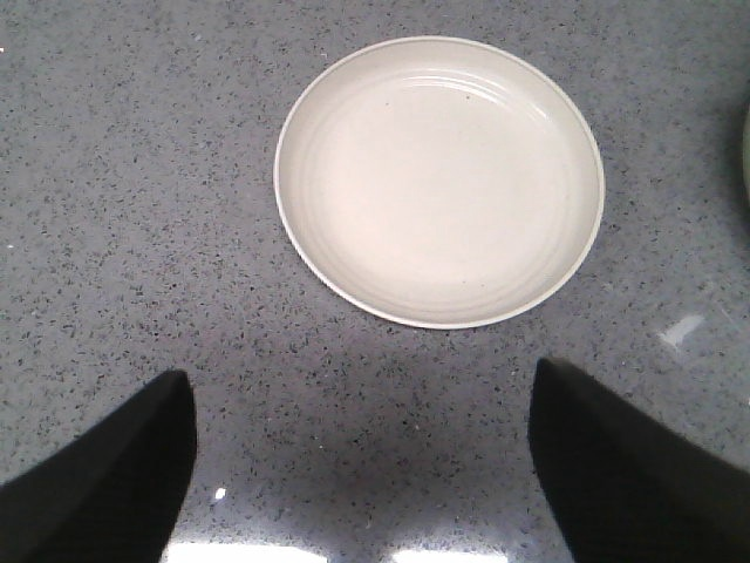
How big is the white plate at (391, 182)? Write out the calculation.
Real span ≈ 19.3 cm
Opposite edges: (274, 182), (604, 182)
Apparent span = 604 − 274 = 330 px
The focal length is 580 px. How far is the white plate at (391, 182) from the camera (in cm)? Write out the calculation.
Distance = focal length × real span ÷ apparent span = 580 × 19.3 ÷ 330 = 33.9 cm
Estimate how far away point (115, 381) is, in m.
0.33
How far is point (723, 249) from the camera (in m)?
0.36
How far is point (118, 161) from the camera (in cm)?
38.0
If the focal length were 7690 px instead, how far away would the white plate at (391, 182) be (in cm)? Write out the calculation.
Distance = focal length × real span ÷ apparent span = 7690 × 19.3 ÷ 330 = 449.7 cm
